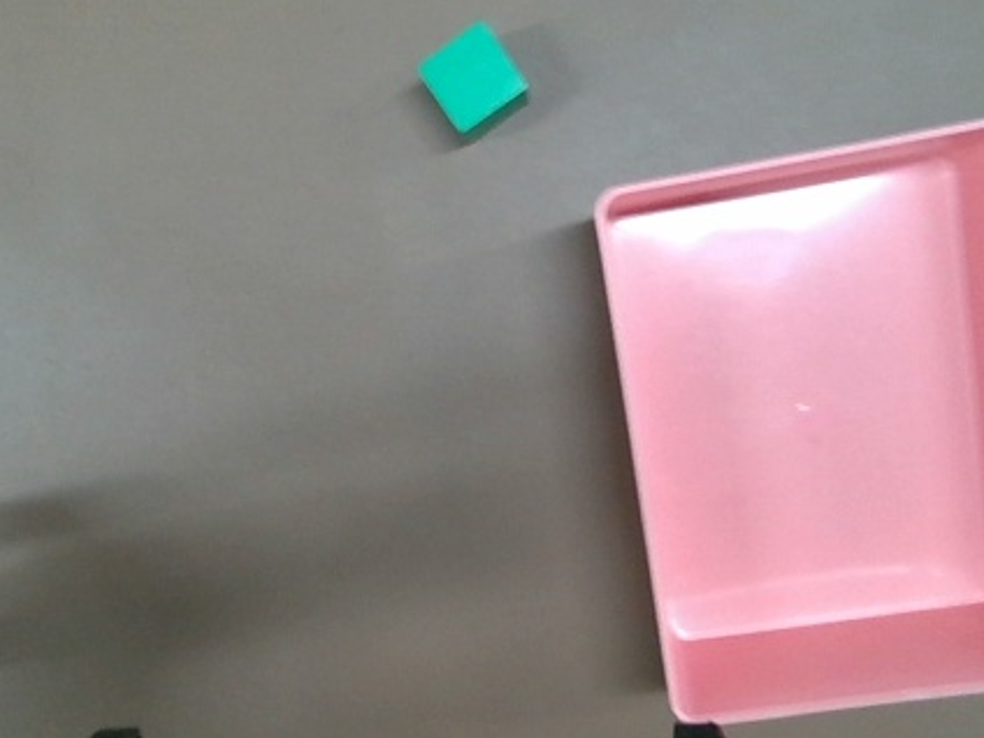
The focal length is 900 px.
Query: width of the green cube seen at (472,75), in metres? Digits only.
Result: 0.051
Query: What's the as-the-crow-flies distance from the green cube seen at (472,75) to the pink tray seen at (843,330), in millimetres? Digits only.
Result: 292
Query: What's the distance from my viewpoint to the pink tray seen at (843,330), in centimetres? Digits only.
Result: 59.1
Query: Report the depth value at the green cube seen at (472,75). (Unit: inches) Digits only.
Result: 21.4
